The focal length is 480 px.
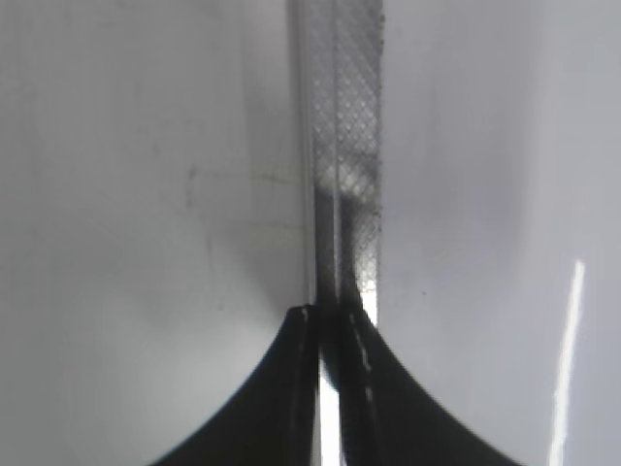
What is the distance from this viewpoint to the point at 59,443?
0.13 m

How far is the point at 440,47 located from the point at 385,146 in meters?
0.03

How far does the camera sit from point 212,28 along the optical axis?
0.10m

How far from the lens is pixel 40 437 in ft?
0.42

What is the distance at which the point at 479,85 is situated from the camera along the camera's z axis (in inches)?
4.56

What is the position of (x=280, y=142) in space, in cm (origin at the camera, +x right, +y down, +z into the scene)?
(-0.7, -1.7, 10.6)

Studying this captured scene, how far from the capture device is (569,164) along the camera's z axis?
0.411 ft

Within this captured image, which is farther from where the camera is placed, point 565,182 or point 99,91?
point 565,182

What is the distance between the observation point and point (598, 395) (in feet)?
0.48

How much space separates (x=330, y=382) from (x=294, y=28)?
0.08m

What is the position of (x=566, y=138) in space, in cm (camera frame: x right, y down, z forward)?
(6.5, -2.0, 12.3)

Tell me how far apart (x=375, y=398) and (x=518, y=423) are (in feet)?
0.29

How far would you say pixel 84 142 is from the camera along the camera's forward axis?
0.343ft

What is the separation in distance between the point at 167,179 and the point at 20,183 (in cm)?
3.2

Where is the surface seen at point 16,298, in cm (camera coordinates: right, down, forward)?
(-7.1, 2.0, 11.6)

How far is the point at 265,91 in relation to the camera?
10.3cm

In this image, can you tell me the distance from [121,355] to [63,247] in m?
0.03

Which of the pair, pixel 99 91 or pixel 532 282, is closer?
pixel 99 91

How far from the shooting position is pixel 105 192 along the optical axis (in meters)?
0.11

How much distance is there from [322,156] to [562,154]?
0.07 m
